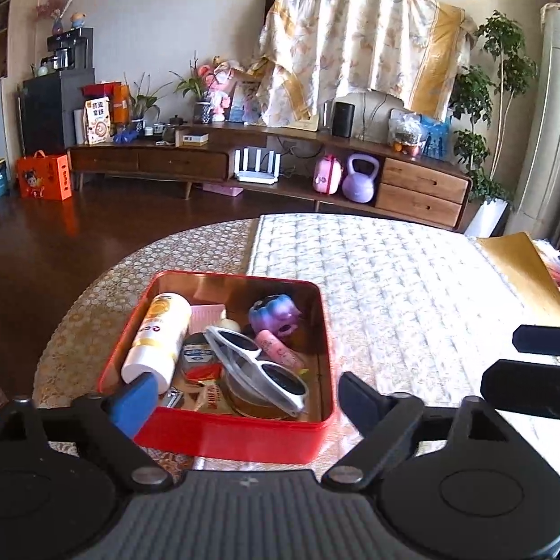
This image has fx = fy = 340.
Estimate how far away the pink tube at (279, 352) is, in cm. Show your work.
Actual span ~ 5.6 cm
Opposite edges: (257, 334), (303, 372)
Span in pixels = sqrt((303 - 257)**2 + (372 - 334)**2) = 60 px
Depth = focal length * actual span / span in pixels = 340 * 5.6 / 60 = 31.7 cm
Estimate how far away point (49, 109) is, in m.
1.74
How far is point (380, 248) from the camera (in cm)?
58.8
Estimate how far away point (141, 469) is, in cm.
6.0
